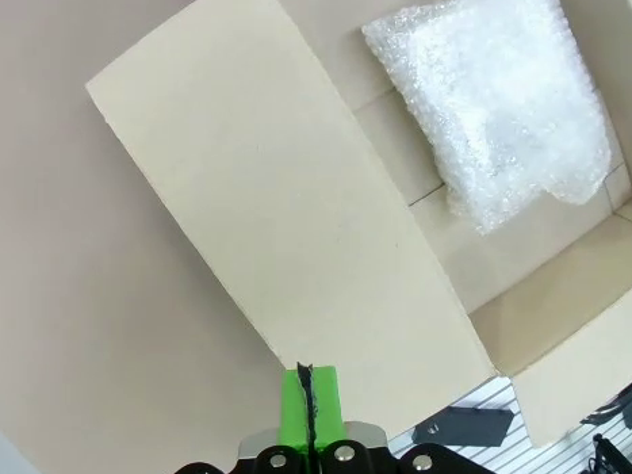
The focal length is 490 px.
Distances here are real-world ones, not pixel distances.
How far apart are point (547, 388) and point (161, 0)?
45.1 cm

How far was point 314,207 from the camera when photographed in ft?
1.019

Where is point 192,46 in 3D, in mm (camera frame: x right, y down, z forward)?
(-73, -116, 277)

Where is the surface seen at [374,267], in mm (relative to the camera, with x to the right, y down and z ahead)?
(39, 20, 326)

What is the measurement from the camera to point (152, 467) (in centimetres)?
46.3

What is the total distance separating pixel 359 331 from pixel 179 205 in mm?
148

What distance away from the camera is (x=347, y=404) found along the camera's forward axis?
0.349 metres

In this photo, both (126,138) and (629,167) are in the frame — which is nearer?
(126,138)

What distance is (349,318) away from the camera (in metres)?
0.332

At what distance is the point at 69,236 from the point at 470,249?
1.184 ft

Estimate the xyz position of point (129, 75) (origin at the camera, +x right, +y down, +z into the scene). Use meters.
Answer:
(-0.113, -0.101, 0.276)

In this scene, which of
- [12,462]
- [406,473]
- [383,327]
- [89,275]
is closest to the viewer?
[406,473]

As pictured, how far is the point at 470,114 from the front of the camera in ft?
1.107

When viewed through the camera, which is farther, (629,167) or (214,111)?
(629,167)

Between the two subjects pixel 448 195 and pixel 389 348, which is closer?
pixel 389 348

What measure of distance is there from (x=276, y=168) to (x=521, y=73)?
19.7cm

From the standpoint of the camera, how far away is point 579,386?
1.241 ft

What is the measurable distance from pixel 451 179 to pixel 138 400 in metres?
0.351

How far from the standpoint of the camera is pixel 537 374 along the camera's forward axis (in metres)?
0.360

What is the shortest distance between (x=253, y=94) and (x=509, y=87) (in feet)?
0.614

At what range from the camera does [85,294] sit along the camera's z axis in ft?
1.341

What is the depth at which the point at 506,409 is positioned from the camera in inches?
26.41

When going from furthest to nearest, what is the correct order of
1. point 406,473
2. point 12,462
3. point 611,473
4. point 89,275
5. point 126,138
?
1. point 611,473
2. point 12,462
3. point 89,275
4. point 126,138
5. point 406,473
